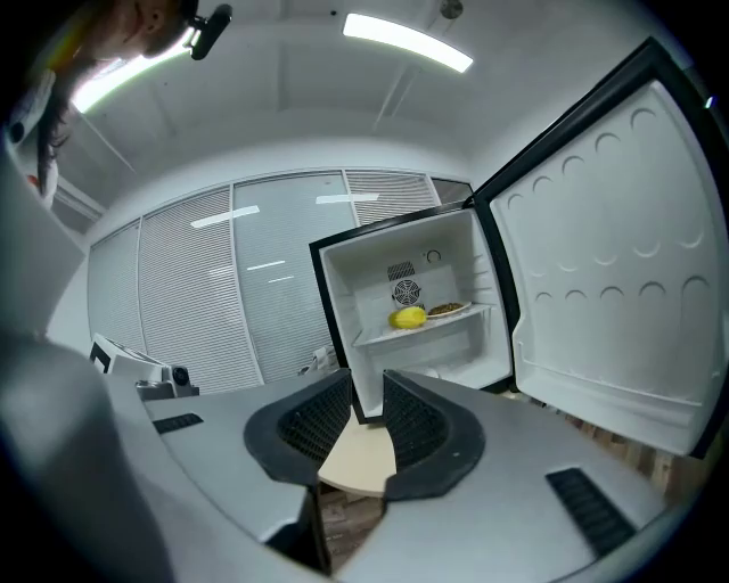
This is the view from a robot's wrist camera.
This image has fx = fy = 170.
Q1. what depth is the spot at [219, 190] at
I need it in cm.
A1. The depth is 117.9 cm.

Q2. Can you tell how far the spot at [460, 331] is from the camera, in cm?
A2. Approximately 50.9 cm.

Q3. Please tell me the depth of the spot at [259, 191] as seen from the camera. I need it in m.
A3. Looks like 1.300 m.

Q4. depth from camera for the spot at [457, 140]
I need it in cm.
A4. About 199.7 cm.

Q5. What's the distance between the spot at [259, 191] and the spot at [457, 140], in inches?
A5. They're about 112.5 in apart.

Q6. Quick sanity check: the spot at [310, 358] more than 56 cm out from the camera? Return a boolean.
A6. True

